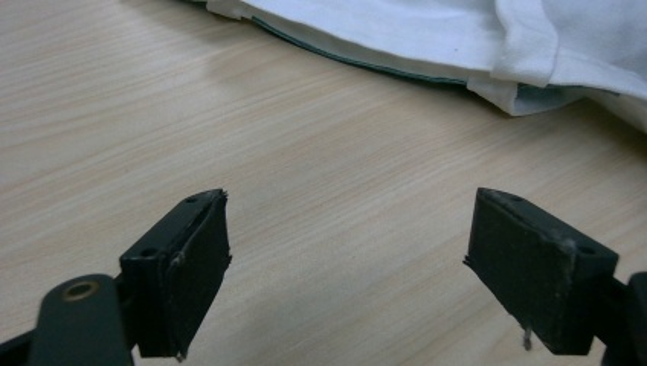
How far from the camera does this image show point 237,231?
5.65 inches

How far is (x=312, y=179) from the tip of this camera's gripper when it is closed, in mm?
47

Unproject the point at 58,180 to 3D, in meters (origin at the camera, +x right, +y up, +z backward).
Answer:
(-0.127, 0.001, -0.157)

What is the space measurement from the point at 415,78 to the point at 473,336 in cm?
14.1

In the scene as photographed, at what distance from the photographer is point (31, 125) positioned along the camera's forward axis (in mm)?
175

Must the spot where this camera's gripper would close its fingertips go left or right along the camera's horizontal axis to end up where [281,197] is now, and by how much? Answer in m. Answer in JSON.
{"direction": "left", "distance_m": 0.029}

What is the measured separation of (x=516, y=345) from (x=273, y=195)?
4.46 inches

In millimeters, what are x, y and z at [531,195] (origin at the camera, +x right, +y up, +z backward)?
(97, -6, -154)

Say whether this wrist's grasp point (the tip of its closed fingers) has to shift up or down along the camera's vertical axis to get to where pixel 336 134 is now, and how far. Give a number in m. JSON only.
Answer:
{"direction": "up", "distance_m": 0.032}

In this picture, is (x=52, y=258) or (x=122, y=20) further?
(x=122, y=20)

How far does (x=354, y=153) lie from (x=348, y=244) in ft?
0.16

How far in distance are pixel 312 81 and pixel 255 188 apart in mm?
76

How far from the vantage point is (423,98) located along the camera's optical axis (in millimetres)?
187

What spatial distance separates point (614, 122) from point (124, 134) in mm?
265

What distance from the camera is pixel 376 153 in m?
0.17

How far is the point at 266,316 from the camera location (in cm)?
12.4

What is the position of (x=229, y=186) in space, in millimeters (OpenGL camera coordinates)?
(-44, -2, -156)

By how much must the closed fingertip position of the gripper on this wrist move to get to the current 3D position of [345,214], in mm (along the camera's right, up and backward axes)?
(0, -6, -34)

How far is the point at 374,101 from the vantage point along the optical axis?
0.18 metres

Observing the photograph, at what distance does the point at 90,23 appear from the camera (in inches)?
8.76

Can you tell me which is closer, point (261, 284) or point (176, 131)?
point (261, 284)

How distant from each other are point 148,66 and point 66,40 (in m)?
0.07

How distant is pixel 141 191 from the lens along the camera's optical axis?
0.15 meters

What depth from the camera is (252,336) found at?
0.12 m

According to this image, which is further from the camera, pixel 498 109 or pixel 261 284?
pixel 498 109
